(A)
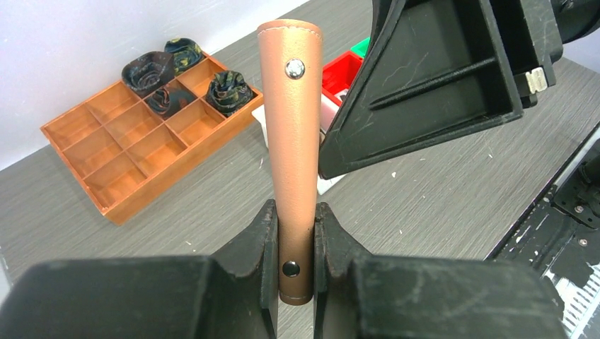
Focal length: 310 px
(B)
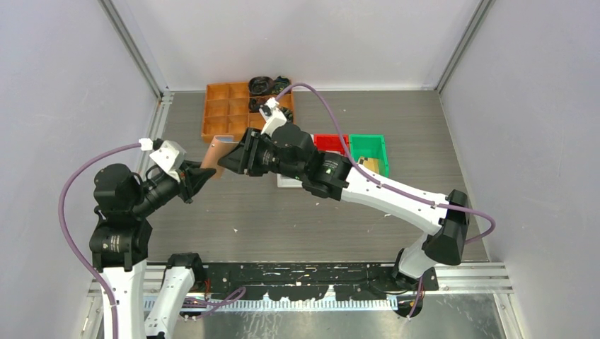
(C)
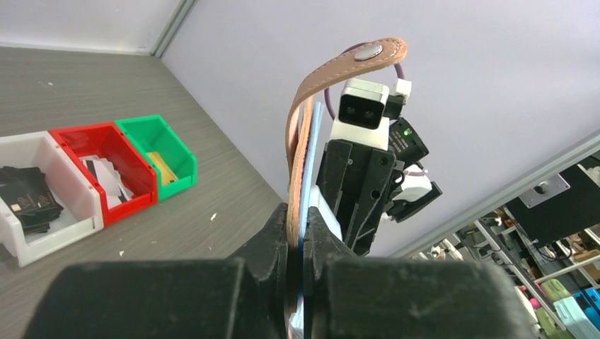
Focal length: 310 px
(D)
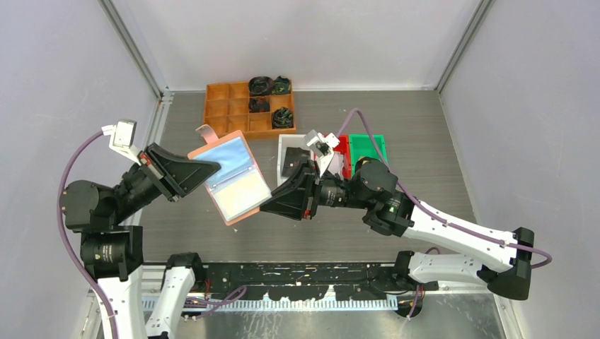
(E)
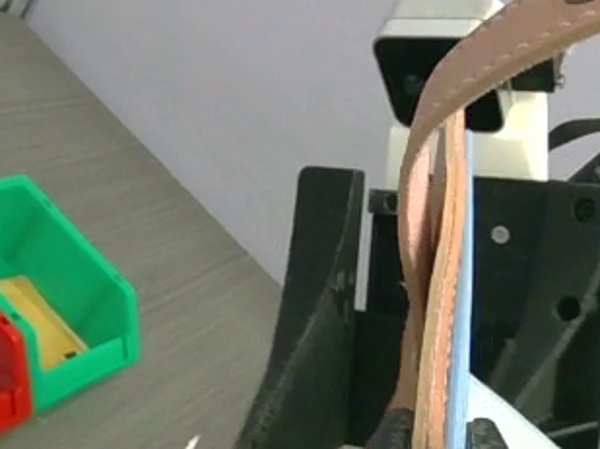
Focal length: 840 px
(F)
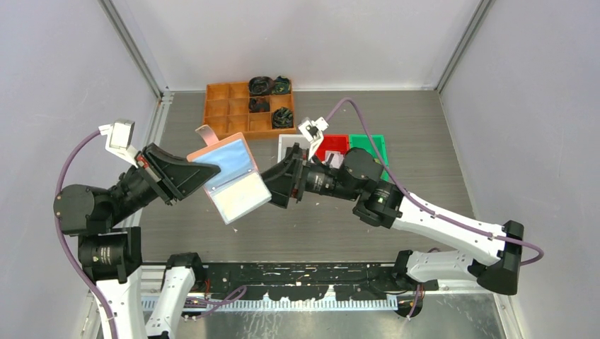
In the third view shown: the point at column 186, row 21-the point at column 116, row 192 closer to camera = point at column 116, row 192
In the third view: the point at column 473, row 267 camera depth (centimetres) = 3.4
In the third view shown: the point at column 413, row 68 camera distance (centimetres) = 78.4
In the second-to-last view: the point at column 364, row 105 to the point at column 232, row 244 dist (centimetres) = 22.9
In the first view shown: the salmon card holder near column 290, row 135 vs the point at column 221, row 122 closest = salmon card holder near column 290, row 135
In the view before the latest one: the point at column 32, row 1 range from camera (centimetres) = 112.1
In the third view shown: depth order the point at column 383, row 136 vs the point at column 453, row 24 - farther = point at column 453, row 24
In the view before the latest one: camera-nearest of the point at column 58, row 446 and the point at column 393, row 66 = point at column 393, row 66
